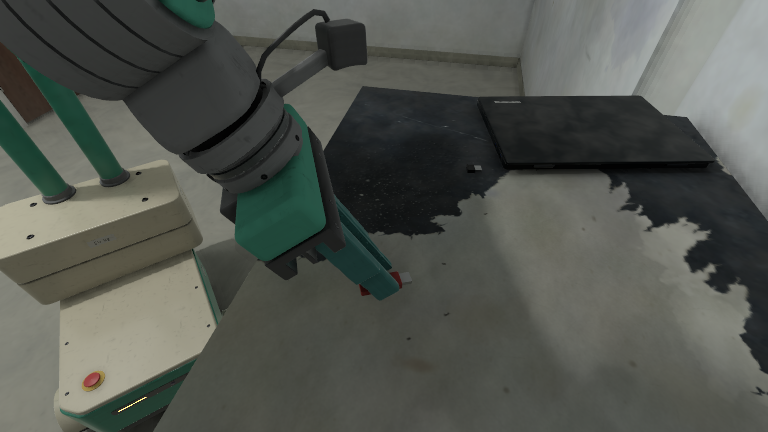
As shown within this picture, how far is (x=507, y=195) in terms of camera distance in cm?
53.1

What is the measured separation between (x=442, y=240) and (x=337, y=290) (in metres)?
0.15

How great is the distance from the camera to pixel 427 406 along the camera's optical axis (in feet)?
1.06

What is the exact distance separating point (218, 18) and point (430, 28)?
1.76m

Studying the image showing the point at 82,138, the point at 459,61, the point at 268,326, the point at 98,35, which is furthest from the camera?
the point at 459,61

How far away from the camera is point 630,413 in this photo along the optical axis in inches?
12.53

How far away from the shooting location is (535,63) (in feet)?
6.77

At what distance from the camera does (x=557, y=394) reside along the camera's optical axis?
1.082 ft

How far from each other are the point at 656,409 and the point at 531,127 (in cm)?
45.4

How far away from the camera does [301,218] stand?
0.20 m

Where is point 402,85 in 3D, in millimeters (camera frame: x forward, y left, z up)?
(2505, -129, 912)

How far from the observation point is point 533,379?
1.114ft

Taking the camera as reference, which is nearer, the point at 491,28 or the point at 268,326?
the point at 268,326

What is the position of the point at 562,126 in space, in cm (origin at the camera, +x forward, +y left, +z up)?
(63.5, -31.6, 15.8)

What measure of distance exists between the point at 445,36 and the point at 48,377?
284.4 cm

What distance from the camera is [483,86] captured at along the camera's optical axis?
2492 mm

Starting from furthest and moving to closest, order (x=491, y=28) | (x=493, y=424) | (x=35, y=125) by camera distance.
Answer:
(x=491, y=28)
(x=35, y=125)
(x=493, y=424)

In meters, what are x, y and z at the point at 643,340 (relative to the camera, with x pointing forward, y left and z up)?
(0.367, -0.266, -0.128)

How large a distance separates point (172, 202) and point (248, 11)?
250.9 centimetres

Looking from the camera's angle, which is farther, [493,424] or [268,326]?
[268,326]

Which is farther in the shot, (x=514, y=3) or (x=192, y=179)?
(x=514, y=3)

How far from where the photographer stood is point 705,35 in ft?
2.28

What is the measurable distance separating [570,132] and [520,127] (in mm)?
84
